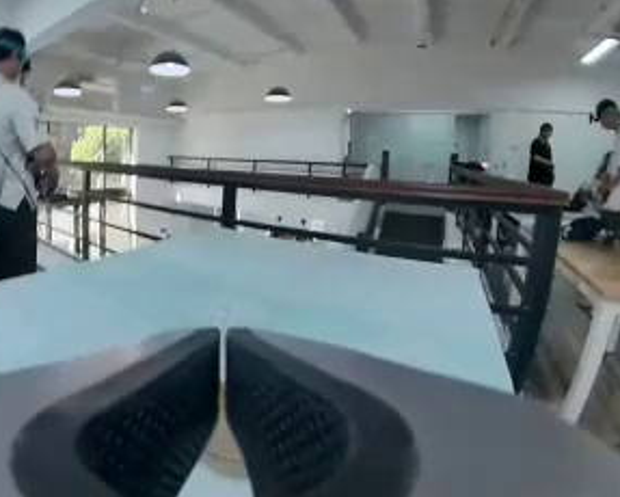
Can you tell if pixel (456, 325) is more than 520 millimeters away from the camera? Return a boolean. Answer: True
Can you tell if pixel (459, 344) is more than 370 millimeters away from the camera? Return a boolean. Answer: True
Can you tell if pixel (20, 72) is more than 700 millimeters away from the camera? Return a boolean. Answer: True
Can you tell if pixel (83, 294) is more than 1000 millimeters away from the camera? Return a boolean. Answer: False
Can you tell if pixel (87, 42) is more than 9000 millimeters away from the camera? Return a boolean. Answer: False
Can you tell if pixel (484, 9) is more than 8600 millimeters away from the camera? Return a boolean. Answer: False
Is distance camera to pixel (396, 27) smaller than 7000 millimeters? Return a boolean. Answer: True
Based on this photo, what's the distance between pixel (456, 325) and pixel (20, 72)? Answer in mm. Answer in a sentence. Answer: In the real scene, pixel (456, 325) and pixel (20, 72) are separated by 1791 millimeters, point to point.
